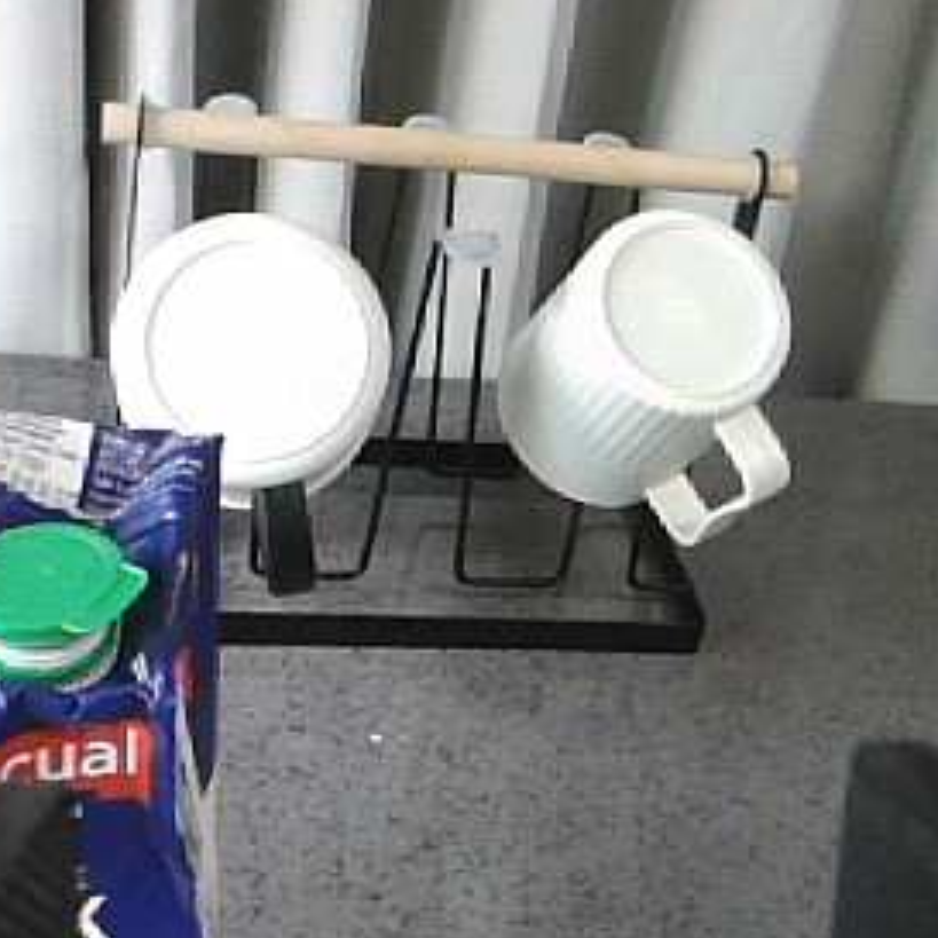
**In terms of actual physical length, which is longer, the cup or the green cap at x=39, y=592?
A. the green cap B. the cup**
B

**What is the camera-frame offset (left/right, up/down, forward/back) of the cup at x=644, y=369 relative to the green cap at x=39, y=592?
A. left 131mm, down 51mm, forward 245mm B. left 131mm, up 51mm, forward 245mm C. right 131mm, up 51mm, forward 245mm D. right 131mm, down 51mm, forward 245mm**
C

